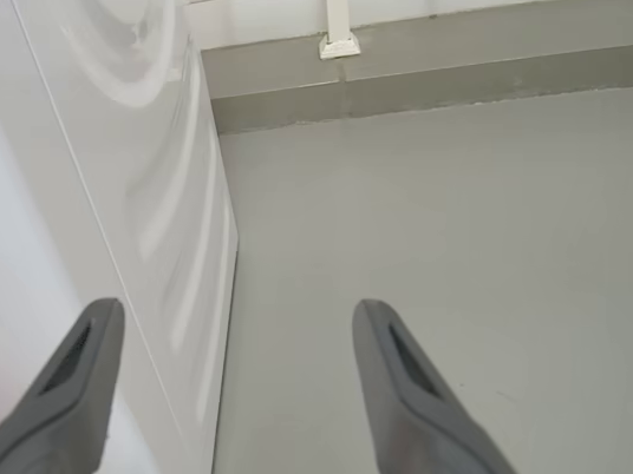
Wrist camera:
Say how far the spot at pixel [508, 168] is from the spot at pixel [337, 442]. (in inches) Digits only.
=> 20.3
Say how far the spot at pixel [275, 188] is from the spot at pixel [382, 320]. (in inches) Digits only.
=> 31.8
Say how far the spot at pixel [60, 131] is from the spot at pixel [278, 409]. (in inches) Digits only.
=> 15.4
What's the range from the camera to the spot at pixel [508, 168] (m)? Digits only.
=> 0.889
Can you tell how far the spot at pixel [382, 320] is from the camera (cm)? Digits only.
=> 10.1
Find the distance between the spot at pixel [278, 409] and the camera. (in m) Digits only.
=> 0.576
